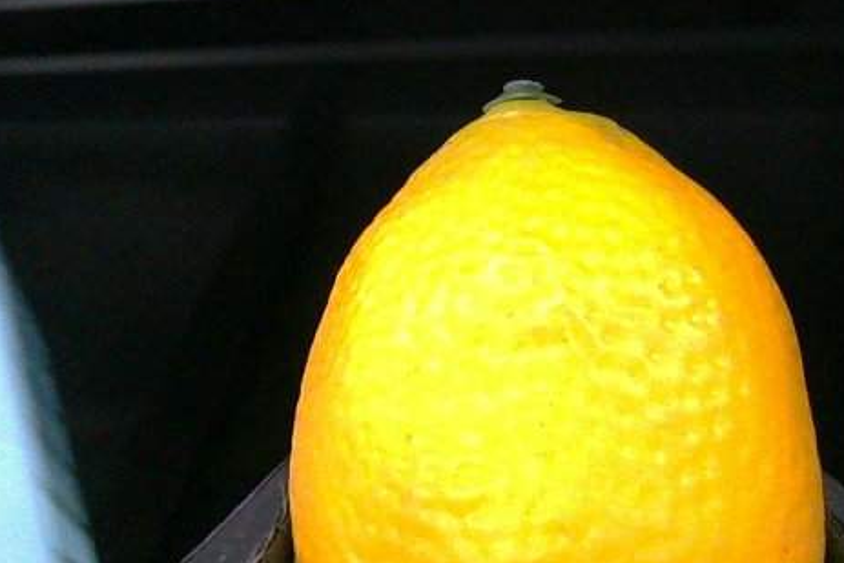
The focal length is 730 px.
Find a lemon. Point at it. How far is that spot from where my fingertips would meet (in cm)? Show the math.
Where the fingertips would meet: at (546, 476), depth ≈ 10.0 cm
Lemon: at (556, 450), depth ≈ 6.2 cm
Forward = object depth - fingertip depth = 6.2 - 10.0 = -3.8 cm
Right of the fingertips ≈ -0.2 cm
Down from the fingertips ≈ -1.1 cm
Distance = sqrt(forward^2 + right^2 + down^2) = sqrt((-3.8)^2 + (-0.2)^2 + (-1.1)^2) = 4.0 cm
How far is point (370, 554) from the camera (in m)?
0.064
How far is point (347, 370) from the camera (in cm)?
7.0
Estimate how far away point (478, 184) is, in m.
0.073
